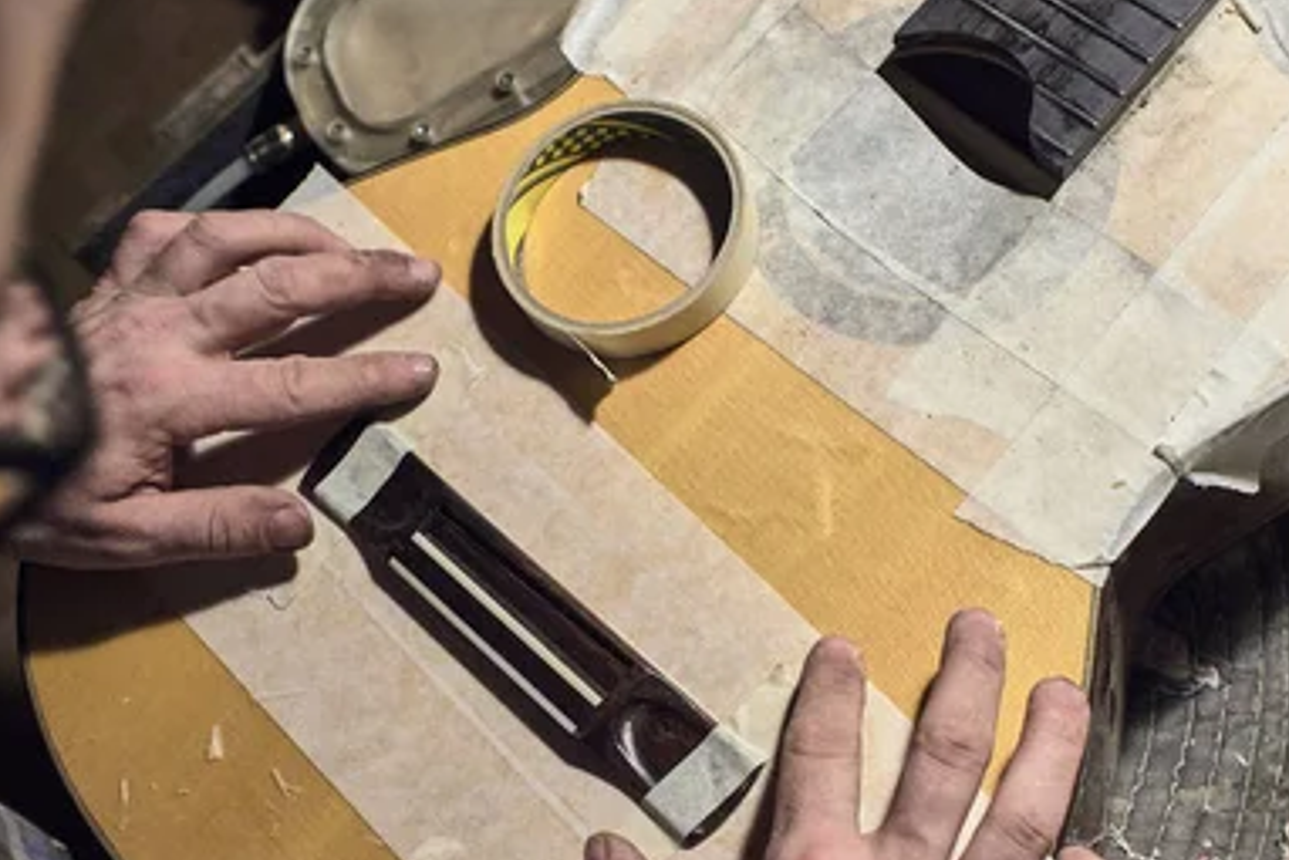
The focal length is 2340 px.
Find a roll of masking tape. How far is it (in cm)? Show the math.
Location: (686, 163)
Edges: (551, 338), (700, 119)
Span in the image = sqrt((700 - 551)**2 + (338 - 119)**2) = 265 px
Actual span ~ 8.4 cm
Depth = focal length * actual span / span in the image = 2340 * 8.4 / 265 = 74.2 cm
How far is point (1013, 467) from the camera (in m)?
0.699
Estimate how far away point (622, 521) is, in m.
0.725
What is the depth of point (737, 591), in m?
0.711
